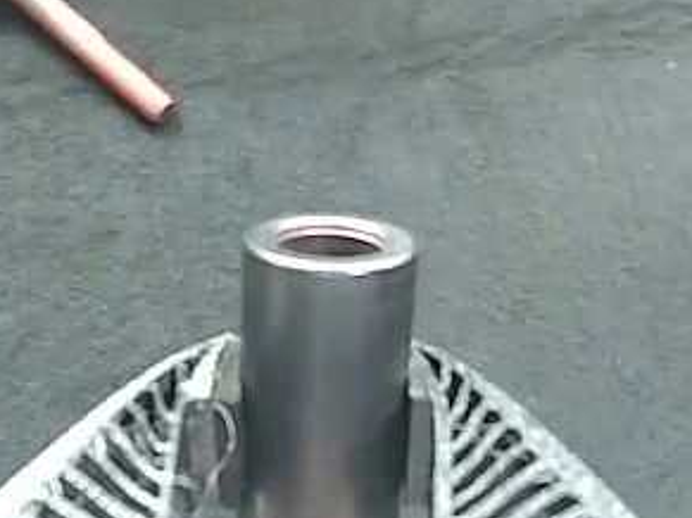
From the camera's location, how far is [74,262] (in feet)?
0.928

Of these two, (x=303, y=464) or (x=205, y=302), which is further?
(x=205, y=302)

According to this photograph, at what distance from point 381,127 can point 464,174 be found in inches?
1.10

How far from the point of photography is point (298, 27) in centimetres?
32.4

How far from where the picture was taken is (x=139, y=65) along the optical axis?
0.315 meters

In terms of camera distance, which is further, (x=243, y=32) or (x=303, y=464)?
(x=243, y=32)

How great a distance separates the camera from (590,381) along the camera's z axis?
0.906ft

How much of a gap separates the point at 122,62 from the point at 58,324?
0.077 metres

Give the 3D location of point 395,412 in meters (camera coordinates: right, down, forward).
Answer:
(0.005, 0.017, 0.119)

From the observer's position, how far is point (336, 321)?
0.365ft

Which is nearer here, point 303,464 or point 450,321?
point 303,464

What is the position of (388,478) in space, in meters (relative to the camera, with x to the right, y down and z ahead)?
(0.005, 0.024, 0.120)

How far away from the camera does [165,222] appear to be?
290 mm

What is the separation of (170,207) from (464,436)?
0.629ft

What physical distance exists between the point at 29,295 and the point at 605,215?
0.156 metres

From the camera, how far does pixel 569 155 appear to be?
309 millimetres

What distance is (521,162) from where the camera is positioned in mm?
306

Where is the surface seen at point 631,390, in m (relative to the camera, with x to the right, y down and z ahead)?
(0.072, 0.033, 0.276)

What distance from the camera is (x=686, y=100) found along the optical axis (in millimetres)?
321

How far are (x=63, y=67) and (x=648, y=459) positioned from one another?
19.3 centimetres
